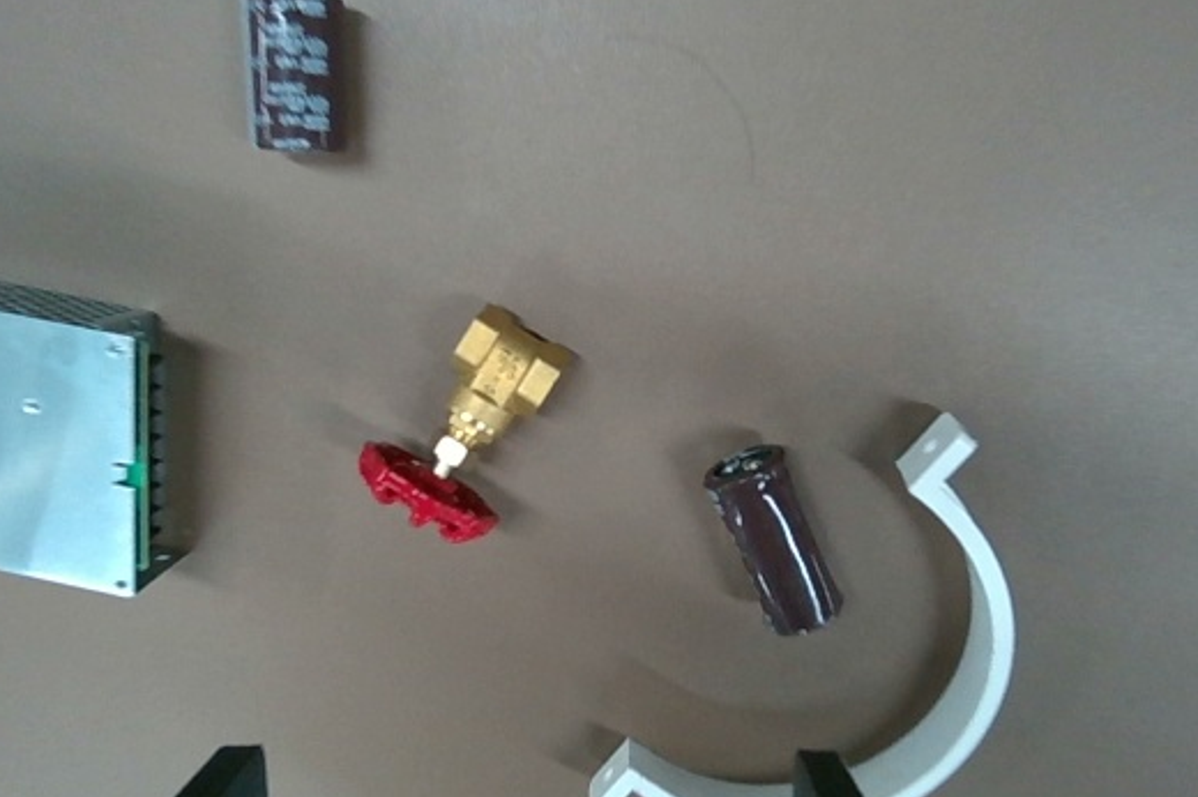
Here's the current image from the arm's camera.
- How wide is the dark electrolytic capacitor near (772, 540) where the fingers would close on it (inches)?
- 1.0 inches
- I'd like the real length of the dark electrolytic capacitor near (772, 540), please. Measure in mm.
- 66 millimeters
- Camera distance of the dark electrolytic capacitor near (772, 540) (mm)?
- 301 millimeters
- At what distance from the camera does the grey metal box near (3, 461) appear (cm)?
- 30.9 centimeters
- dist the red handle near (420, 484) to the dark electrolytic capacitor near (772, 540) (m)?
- 0.119 meters
